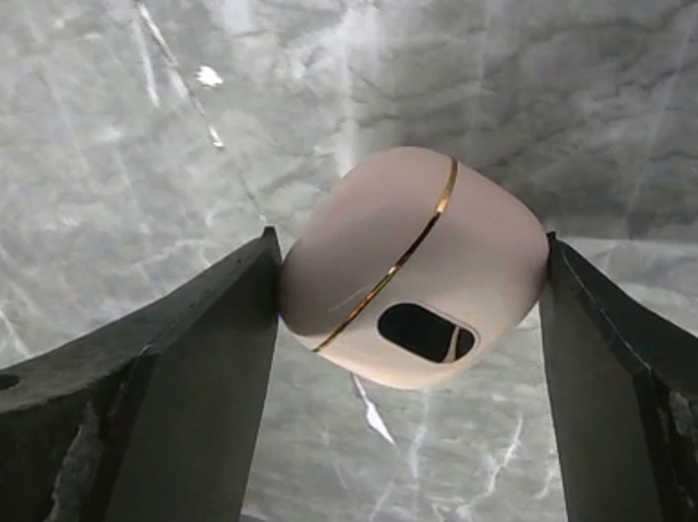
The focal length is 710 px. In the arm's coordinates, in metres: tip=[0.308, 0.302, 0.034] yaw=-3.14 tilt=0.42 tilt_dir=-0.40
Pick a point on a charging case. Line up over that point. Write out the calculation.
Charging case: at (415, 266)
Going straight down, the gripper lands at: (409, 252)
Gap right in the picture: about 0.008 m
Gap up in the picture: about 0.015 m
Picture right, in the arm's axes = (cos(yaw), sin(yaw)) = (cos(-3.14), sin(-3.14)) = (-1.000, -0.002)
Picture up, in the arm's axes = (-sin(yaw), cos(yaw)) = (0.002, -1.000)
Move = gap right * picture right + gap up * picture up = 0.008 * (-1.000, -0.002) + 0.015 * (0.002, -1.000) = (-0.008, -0.015) m
Goal = tip + move = (0.308, 0.302) + (-0.008, -0.015) = (0.300, 0.287) m
Length of the move = sqrt((-0.008)^2 + (-0.015)^2) = 0.017 m
Lined up to begin with (within 0.02 m)? 0.017 < 0.02, so yes
